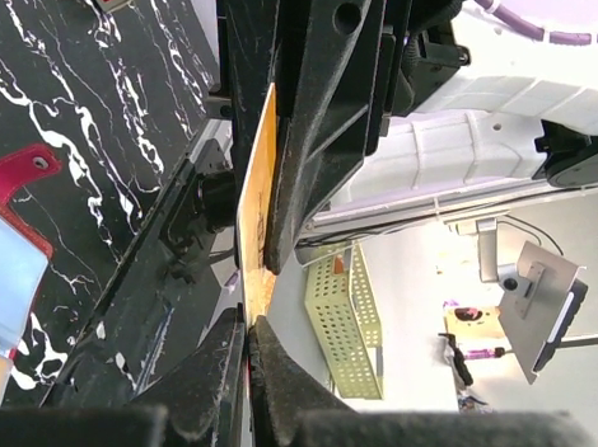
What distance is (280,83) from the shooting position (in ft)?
0.558

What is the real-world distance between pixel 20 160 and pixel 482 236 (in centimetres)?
75.5

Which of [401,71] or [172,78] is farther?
[172,78]

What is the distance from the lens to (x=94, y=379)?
0.332m

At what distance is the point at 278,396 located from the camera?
8.1 cm

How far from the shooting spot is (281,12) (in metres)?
0.167

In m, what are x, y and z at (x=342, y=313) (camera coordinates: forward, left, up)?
(0.840, -0.073, -0.151)

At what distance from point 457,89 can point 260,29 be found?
0.696 ft

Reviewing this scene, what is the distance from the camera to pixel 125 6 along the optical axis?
482 mm

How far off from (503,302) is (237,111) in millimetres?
1044

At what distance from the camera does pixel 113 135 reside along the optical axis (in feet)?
1.372

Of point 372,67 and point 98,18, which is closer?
point 372,67

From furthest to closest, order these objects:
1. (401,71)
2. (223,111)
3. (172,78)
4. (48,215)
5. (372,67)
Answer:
(172,78), (48,215), (401,71), (223,111), (372,67)

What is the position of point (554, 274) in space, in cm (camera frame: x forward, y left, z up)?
(84.0, -41.2, -8.5)

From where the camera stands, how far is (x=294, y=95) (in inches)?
6.72

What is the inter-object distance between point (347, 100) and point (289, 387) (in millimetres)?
130

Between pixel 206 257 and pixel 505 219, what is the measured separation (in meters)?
0.548

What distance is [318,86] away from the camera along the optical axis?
0.157 meters

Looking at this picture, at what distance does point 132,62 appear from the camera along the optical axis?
0.473 metres

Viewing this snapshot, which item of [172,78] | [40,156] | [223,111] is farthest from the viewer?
[172,78]

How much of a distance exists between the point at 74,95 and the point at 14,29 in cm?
6.1

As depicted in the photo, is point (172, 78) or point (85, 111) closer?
point (85, 111)

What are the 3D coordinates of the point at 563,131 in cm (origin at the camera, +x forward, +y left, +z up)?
(44.9, -22.3, 7.7)
